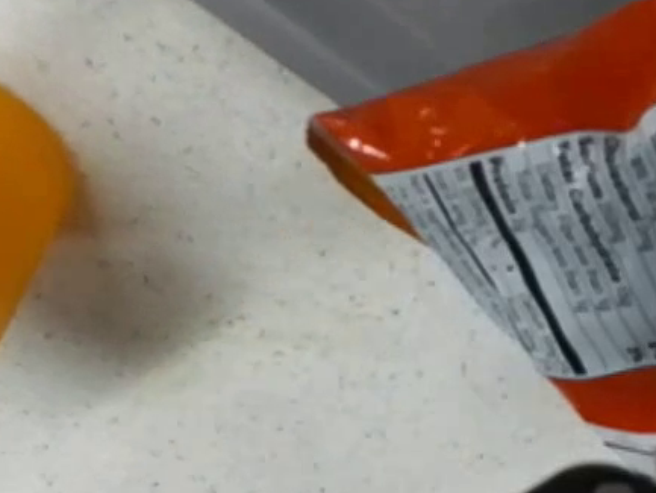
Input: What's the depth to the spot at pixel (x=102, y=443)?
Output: Approx. 41.0 cm
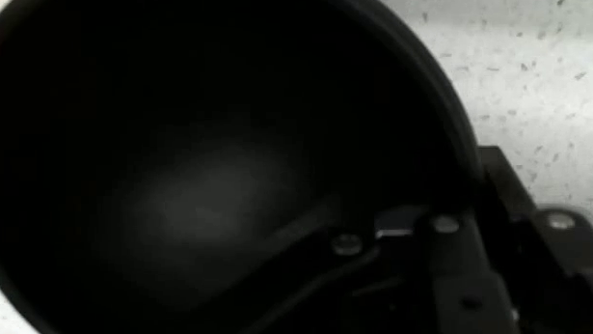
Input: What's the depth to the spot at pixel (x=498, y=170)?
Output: Approx. 15.3 cm
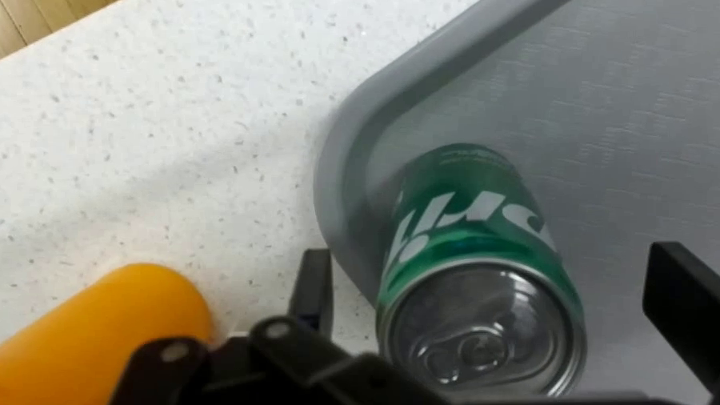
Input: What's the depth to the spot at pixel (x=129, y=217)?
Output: Approx. 26.8 cm
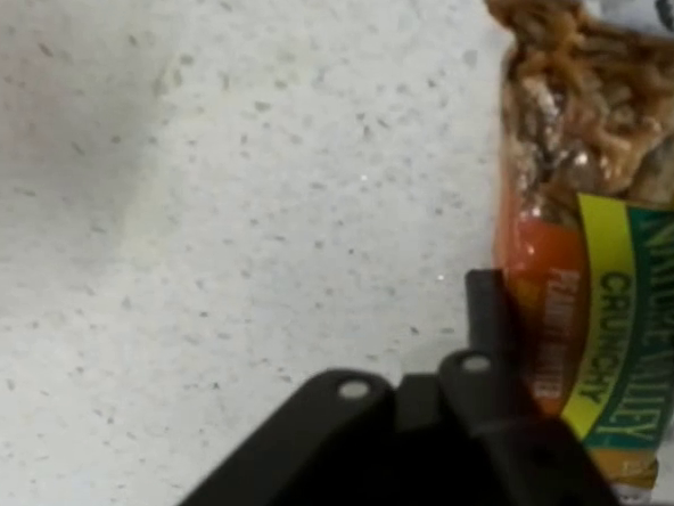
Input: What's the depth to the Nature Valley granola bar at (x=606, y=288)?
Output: Approx. 14.0 cm
